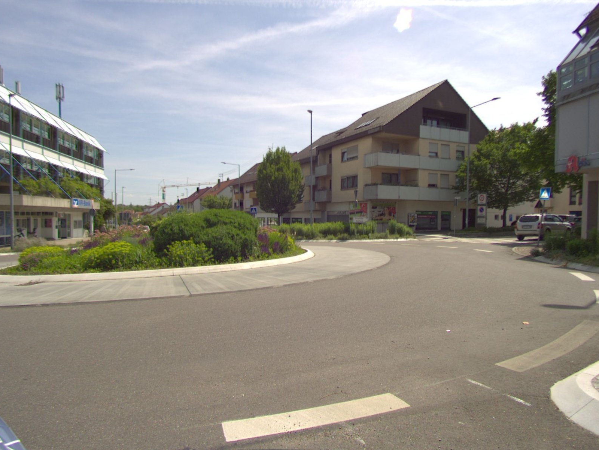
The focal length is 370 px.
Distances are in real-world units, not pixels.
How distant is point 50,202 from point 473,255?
3146 cm

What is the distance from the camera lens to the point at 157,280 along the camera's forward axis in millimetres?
9261

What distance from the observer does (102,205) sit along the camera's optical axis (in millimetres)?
45177

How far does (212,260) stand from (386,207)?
2776 cm

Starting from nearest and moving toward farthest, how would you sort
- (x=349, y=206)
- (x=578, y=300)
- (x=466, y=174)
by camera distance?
(x=578, y=300), (x=466, y=174), (x=349, y=206)

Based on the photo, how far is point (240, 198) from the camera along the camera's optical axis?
67841 mm

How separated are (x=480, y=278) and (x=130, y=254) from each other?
9.75m

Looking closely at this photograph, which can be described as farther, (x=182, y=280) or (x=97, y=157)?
(x=97, y=157)

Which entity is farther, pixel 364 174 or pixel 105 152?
pixel 105 152

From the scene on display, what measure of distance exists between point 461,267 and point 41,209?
31003mm

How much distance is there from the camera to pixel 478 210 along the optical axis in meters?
40.7

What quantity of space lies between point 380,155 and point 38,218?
3158cm

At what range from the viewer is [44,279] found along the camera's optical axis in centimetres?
982

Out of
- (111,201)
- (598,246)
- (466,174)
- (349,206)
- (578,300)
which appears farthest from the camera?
(111,201)

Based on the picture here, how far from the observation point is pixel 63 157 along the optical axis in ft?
136

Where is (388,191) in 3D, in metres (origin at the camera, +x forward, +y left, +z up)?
(33.22, -7.76, 2.87)

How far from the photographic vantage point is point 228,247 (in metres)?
11.8

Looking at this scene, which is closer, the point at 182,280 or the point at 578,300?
the point at 578,300

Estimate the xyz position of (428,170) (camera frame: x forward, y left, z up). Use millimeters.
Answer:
(35416, -11908, 4945)

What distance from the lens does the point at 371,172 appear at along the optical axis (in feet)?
114

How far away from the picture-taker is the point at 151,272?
32.9 feet

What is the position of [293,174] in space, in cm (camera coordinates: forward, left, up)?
(4011, 67, 522)

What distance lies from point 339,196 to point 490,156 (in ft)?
47.6
